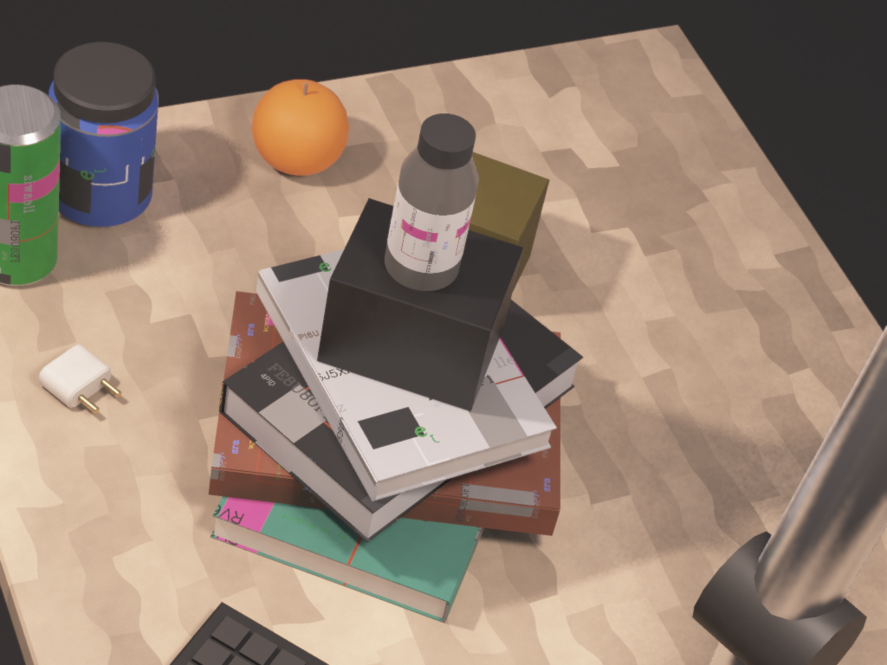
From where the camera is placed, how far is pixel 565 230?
152.0cm

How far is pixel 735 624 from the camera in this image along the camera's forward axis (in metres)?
1.094

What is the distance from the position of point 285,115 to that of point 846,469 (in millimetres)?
580

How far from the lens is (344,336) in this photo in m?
1.257

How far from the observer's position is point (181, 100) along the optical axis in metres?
2.658

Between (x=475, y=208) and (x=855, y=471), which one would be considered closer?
(x=855, y=471)

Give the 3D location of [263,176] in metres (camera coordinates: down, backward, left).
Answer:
(-0.108, -1.513, 0.125)

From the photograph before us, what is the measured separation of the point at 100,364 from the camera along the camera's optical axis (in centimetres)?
135.8

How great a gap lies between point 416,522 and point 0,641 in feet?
3.046

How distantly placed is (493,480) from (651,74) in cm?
46.3

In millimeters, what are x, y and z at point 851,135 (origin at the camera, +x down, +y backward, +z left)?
(-253, -2796, -522)

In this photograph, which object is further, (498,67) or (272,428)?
(498,67)

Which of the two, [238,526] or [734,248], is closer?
[238,526]

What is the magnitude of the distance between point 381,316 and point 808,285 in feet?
1.333

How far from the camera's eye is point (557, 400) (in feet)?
4.434

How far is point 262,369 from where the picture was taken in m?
1.295

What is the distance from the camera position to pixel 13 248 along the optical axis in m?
1.381
